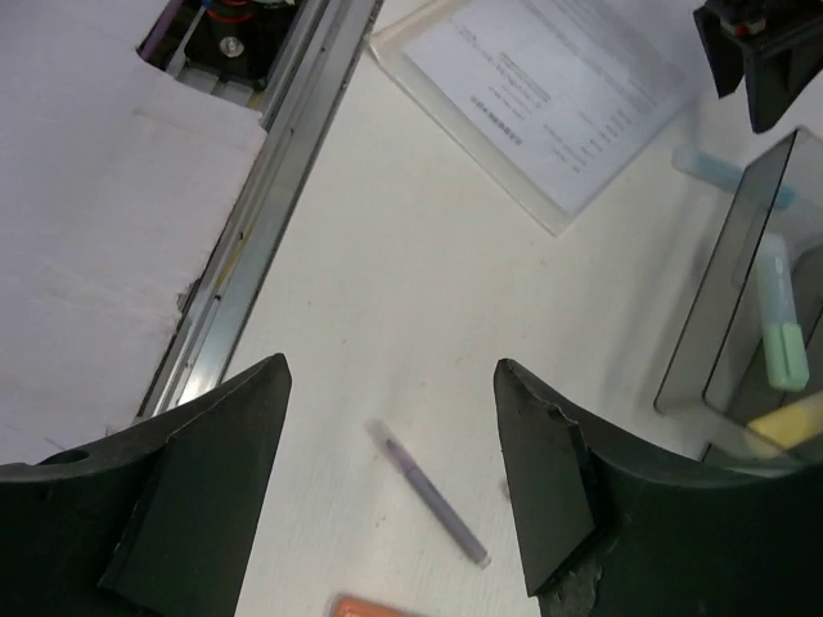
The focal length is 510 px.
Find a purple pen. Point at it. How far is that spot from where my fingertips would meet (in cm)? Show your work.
Where the fingertips would meet: at (390, 372), depth ≈ 14.9 cm
Purple pen: at (430, 495), depth ≈ 34.3 cm
Ahead = object depth − fingertip depth = 34.3 − 14.9 = 19.4 cm
Right of the fingertips ≈ 1.9 cm
Down from the fingertips ≈ 10.6 cm
Straight-line distance = √(ahead² + right² + down²) = √(19.4² + 1.9² + 10.6²) = 22.2 cm
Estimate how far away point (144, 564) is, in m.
0.070
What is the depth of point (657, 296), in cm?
42.7
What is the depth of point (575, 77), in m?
0.476
